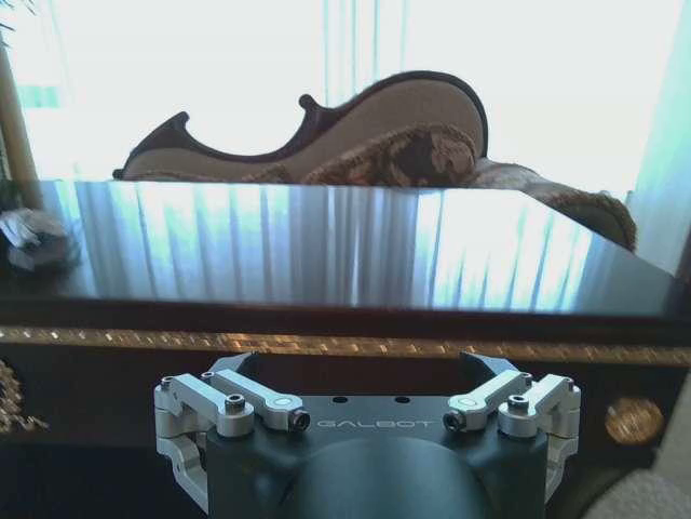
Does the camera see the spot at pixel [265, 111] from a shorter distance than the spot at pixel [412, 275]? (yes/no) No.
Does the camera see the spot at pixel [368, 158] from a shorter distance than the spot at pixel [424, 372]? (yes/no) No.
Does the camera see the spot at pixel [225, 148] from a shorter distance than the spot at pixel [168, 221]? (yes/no) No.
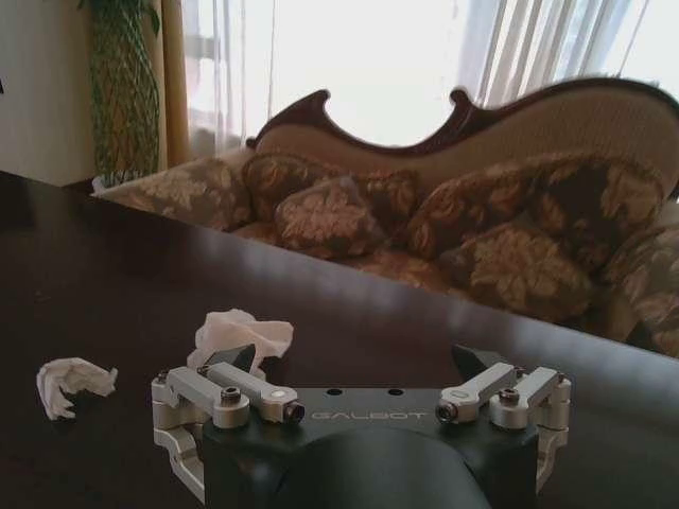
Does the camera see the spot at pixel [562, 160] from a shorter distance than the spot at pixel [155, 160]? (yes/no) Yes.
Does the camera see the spot at pixel [123, 175] from a shorter distance than the spot at pixel [325, 228]? (yes/no) No.
Does the camera see the spot at pixel [244, 110] from a shorter distance than the spot at pixel [393, 176]? (yes/no) No.
